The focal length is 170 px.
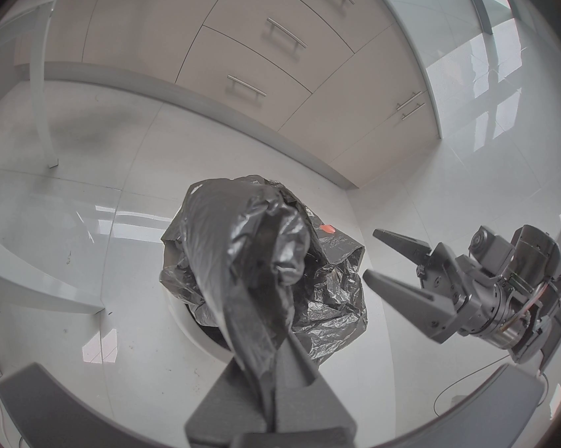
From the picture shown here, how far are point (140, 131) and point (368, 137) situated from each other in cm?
99.1

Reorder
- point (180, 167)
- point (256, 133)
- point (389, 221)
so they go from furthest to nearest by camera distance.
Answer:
point (389, 221), point (256, 133), point (180, 167)

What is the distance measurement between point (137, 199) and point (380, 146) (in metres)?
1.112

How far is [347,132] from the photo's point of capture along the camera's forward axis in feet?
2.506

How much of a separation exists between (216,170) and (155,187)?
0.699ft

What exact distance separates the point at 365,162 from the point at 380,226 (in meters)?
0.425

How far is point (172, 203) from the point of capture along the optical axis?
393mm

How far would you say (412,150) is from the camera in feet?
2.902

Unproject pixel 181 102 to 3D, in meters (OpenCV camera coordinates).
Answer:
(-0.389, -0.497, 0.540)

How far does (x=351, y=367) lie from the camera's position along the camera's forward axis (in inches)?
20.92

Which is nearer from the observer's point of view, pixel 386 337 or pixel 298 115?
pixel 298 115

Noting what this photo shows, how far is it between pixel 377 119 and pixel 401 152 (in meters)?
0.349

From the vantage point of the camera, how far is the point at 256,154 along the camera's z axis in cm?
73.5

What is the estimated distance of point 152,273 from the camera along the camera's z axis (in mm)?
293

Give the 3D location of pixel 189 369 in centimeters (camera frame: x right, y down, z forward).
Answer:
(-18.0, 29.3, 24.6)

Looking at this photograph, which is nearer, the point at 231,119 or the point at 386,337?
the point at 231,119

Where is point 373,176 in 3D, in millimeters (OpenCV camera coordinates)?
(648, -333, 1101)

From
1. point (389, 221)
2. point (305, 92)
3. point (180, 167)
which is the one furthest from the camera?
point (389, 221)

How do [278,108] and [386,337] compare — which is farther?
[386,337]

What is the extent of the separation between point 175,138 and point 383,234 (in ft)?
2.069

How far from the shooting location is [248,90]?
526 millimetres

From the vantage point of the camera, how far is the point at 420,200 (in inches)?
34.28

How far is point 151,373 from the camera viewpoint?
19.7cm
